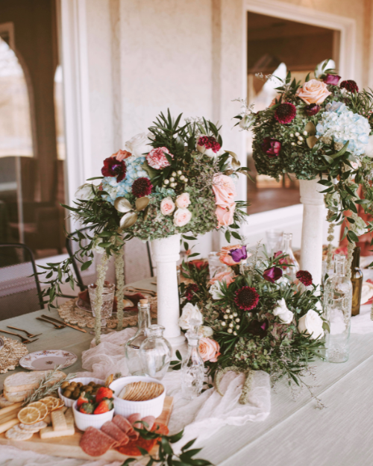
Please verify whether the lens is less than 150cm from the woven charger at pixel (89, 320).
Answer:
no
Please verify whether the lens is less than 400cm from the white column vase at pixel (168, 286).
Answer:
yes
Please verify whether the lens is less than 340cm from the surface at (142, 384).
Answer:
yes
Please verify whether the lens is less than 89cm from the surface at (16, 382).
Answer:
no
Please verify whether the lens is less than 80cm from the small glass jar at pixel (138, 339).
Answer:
no
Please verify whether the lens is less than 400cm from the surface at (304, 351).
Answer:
yes
